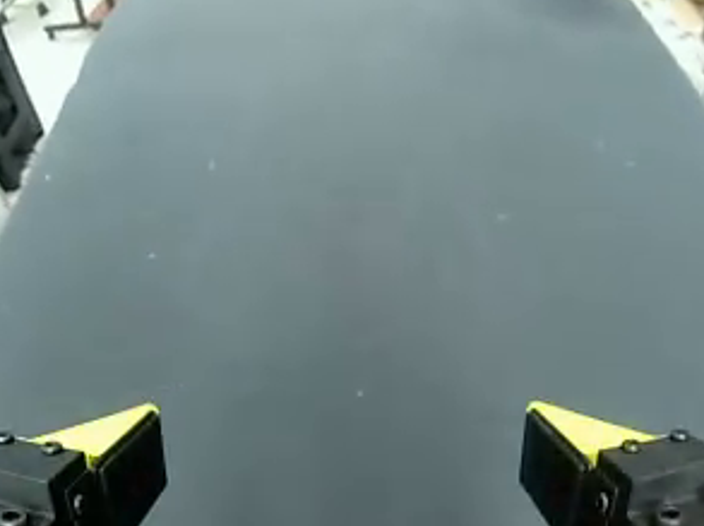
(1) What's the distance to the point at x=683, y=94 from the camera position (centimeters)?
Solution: approximately 48.3 centimeters
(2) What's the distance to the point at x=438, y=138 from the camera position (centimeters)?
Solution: approximately 40.0 centimeters
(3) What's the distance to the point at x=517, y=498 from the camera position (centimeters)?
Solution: approximately 25.6 centimeters
